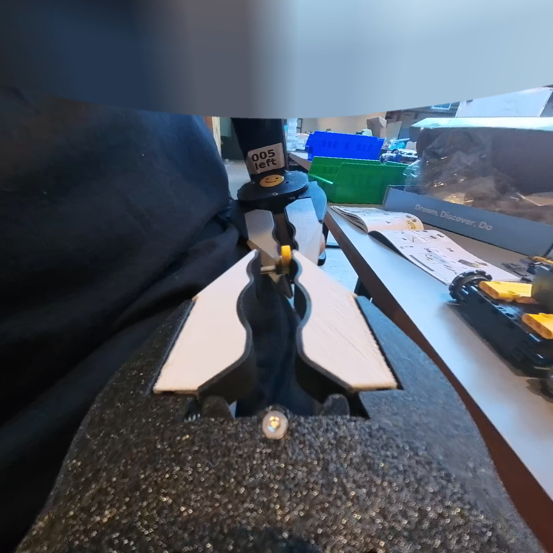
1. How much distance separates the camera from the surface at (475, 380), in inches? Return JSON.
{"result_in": 6.7}
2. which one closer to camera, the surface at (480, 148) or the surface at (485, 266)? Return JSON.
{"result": "surface at (485, 266)"}
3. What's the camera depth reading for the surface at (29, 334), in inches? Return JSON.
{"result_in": 4.1}
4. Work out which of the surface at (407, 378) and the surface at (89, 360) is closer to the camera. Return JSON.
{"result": "surface at (407, 378)"}
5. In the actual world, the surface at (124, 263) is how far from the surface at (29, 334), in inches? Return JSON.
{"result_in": 2.1}
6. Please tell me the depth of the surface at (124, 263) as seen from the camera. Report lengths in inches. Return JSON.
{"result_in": 5.5}
